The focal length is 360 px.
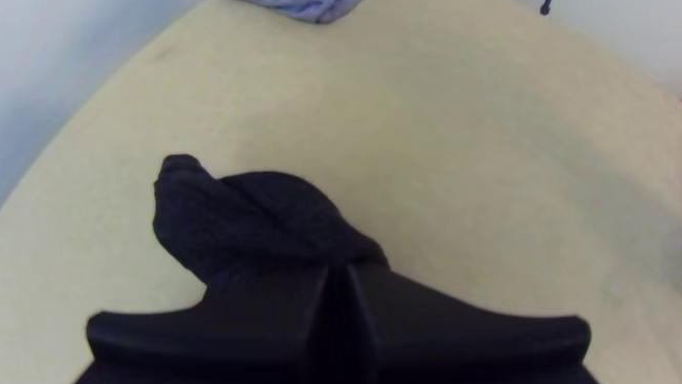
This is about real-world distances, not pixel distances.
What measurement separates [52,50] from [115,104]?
16.8 cm

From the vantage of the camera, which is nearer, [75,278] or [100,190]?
[75,278]

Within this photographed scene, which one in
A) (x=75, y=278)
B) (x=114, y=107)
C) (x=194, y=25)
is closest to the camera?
(x=75, y=278)

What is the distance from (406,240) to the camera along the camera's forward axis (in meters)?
0.242

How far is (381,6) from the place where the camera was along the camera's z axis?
363 mm

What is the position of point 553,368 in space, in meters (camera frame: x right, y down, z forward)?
(0.031, 0.026, 0.041)

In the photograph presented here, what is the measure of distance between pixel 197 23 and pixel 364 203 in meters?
0.297

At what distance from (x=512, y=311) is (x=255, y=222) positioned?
190 mm

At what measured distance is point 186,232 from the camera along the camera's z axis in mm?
129

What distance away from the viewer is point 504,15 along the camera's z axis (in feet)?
1.187

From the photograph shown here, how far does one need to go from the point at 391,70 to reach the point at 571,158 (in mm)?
185

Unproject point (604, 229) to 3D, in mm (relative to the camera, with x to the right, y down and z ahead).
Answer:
(220, 35, 238)

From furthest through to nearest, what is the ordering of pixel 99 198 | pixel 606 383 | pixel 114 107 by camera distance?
pixel 114 107
pixel 99 198
pixel 606 383

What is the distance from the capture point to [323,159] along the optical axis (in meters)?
0.272

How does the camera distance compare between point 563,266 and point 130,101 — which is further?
point 130,101

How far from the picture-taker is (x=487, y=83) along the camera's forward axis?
308 mm

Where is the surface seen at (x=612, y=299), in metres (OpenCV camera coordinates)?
(0.212, 0.088, 0.212)

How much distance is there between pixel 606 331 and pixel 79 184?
1.516 feet

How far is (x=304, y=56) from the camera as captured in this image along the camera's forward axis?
1.068 ft

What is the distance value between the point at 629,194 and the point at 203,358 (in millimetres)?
356

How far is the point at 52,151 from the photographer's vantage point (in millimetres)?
284

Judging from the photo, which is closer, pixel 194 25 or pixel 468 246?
pixel 468 246

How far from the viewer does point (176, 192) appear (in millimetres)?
134
